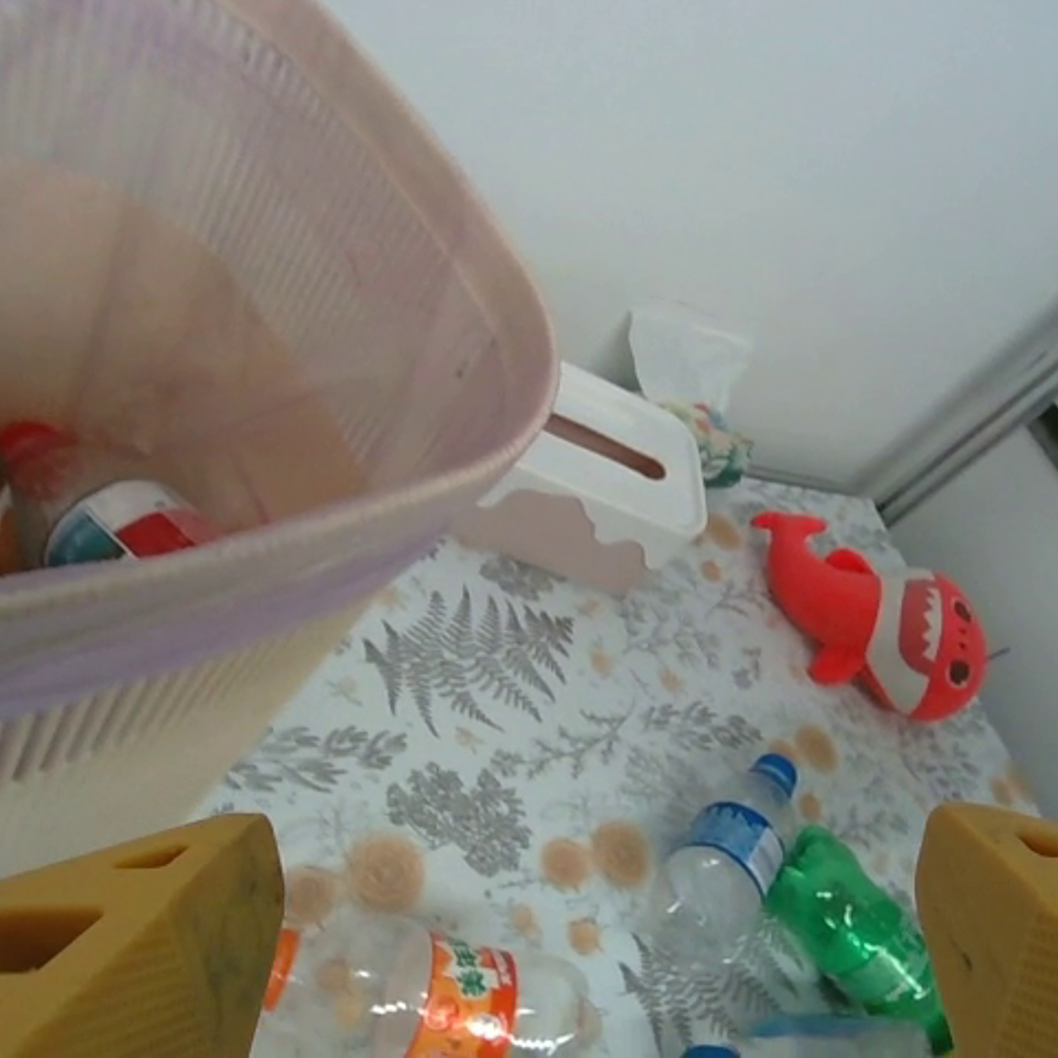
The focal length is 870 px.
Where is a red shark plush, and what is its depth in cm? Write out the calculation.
Pixel: (902, 629)
Endpoints: (767, 575), (982, 677)
Apparent size = √((982 - 767)² + (677 - 575)²) = 238 px
Physical size ≈ 18.9 cm
Distance from the camera = focal length · physical size / apparent size = 870 · 18.9 / 238 = 69.1 cm
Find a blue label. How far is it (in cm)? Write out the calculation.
Pixel: (730, 827)
Endpoints: (699, 813), (778, 866)
Apparent size = √((778 - 699)² + (866 - 813)²) = 95 px
Physical size ≈ 5.3 cm
Distance from the camera = focal length · physical size / apparent size = 870 · 5.3 / 95 = 48.5 cm
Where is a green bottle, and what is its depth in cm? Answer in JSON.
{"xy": [851, 926], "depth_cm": 51.5}
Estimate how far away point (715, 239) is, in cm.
66.1
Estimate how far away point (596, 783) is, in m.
0.54
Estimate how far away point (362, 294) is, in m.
0.29
